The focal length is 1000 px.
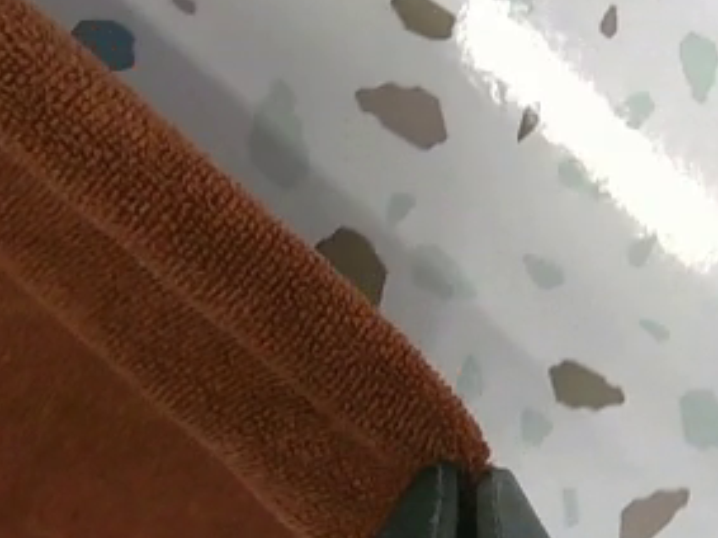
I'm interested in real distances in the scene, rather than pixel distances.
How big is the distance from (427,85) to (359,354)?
0.095 metres

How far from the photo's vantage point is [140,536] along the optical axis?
0.186m

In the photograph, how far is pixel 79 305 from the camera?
0.154 metres

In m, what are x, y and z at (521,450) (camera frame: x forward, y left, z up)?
(0.240, -0.040, -0.044)

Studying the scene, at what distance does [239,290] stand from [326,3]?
0.095m

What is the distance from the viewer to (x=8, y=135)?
0.468 feet

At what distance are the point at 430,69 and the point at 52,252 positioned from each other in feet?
0.322

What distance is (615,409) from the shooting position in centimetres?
23.6

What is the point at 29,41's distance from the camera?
139mm

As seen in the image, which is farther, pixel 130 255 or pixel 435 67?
pixel 435 67

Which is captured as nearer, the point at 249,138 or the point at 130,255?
the point at 130,255

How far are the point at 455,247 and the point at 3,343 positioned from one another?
9.8 centimetres

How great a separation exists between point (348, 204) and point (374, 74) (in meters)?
0.028

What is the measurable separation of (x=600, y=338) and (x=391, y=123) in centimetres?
7.0

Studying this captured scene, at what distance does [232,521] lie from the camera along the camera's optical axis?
0.184 metres

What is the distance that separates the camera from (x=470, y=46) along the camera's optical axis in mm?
218

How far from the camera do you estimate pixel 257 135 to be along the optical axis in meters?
0.224

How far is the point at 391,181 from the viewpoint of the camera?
0.739 ft

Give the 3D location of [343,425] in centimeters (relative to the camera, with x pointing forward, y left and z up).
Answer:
(14.6, 0.2, -2.3)

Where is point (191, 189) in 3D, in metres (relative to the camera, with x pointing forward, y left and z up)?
(0.141, 0.022, 0.010)
